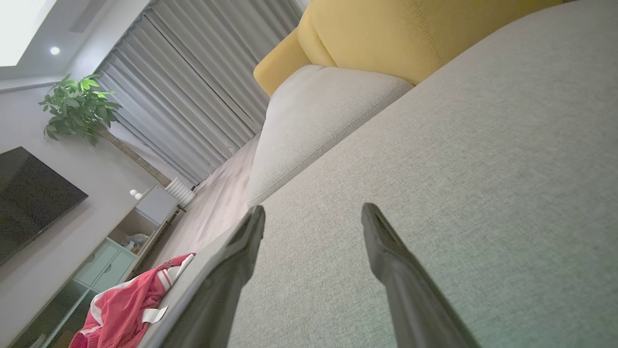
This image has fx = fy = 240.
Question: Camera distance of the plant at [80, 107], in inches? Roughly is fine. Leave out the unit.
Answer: 103

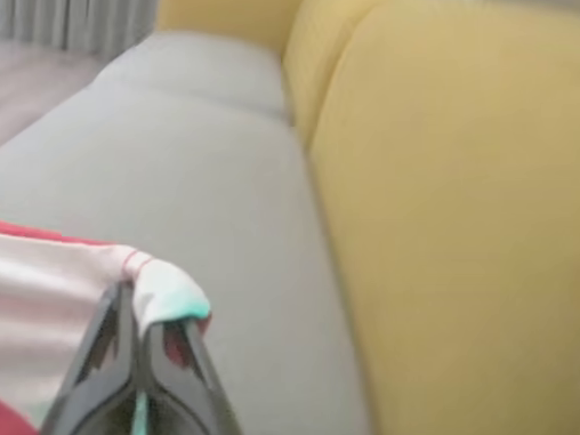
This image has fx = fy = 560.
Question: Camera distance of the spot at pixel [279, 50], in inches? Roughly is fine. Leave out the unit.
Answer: 102

